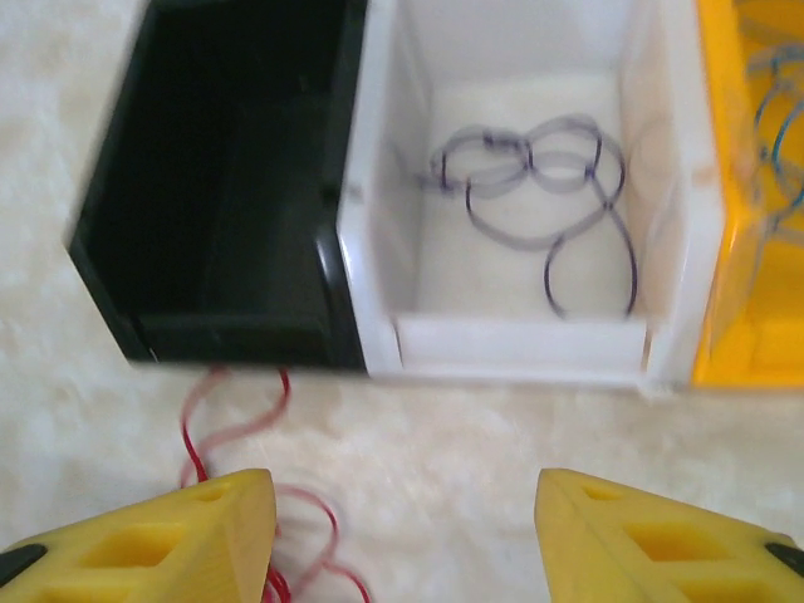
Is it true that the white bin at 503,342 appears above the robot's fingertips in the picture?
yes
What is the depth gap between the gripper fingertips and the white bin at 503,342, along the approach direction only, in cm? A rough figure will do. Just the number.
9
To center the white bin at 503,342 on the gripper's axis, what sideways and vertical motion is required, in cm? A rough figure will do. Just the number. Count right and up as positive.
[4, -2]
